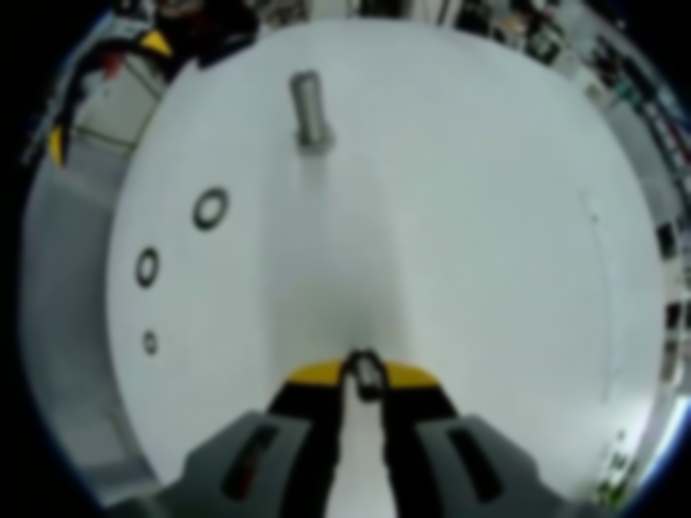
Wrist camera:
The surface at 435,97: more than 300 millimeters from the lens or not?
No.
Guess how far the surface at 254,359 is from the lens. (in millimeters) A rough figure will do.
About 130 millimeters.
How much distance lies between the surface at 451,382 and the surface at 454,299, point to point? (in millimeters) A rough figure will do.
About 57 millimeters.
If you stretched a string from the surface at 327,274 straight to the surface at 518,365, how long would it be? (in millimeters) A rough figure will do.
About 160 millimeters.
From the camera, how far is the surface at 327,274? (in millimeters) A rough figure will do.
About 143 millimeters.
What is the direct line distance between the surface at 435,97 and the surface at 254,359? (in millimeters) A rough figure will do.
About 288 millimeters.
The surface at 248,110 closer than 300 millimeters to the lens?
Yes.
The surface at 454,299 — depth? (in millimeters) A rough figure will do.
About 140 millimeters.
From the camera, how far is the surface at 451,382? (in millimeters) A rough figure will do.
About 128 millimeters.
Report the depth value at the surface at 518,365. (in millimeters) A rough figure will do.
About 129 millimeters.
